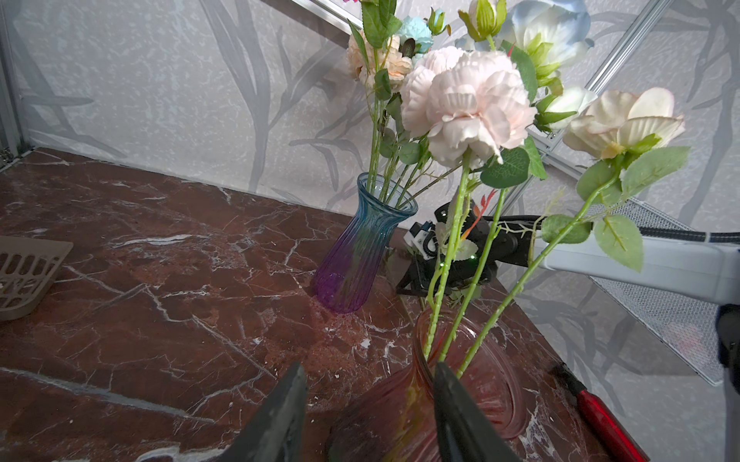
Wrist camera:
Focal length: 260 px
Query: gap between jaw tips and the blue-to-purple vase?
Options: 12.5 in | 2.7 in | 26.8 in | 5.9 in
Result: 12.5 in
